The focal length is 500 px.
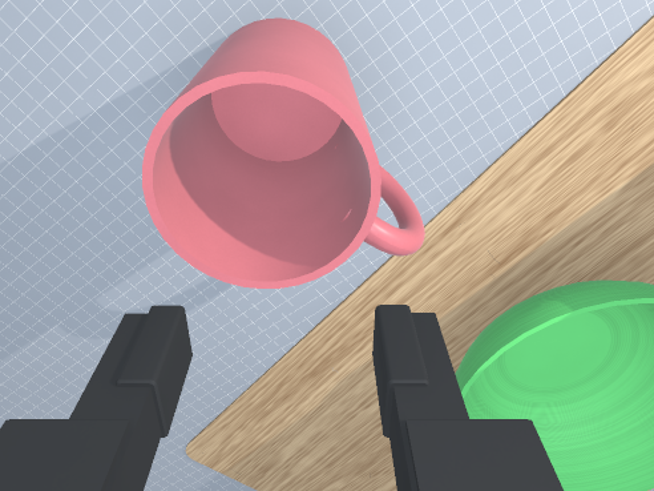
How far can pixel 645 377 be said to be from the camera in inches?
12.70

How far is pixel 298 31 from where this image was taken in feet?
0.64

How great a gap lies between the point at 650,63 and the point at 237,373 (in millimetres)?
287

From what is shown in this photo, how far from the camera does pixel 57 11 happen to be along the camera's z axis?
21.3 cm

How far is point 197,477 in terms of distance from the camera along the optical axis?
386mm

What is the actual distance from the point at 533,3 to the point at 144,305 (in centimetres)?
25.9

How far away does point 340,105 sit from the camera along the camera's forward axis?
13.3 centimetres

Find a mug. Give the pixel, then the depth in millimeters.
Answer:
[271,164], 245 millimeters

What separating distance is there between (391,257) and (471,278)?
0.05m

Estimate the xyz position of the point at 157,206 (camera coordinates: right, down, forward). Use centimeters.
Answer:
(-5.0, -1.1, 14.6)

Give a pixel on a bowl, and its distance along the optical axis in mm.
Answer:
[610, 382], 334 mm

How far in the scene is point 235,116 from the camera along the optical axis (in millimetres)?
236

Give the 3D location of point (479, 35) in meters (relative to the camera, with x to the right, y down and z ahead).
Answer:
(0.069, -0.096, 0.225)

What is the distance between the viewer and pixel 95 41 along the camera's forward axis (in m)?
0.22

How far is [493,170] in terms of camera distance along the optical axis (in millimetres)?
259

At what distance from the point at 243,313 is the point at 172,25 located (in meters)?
0.17
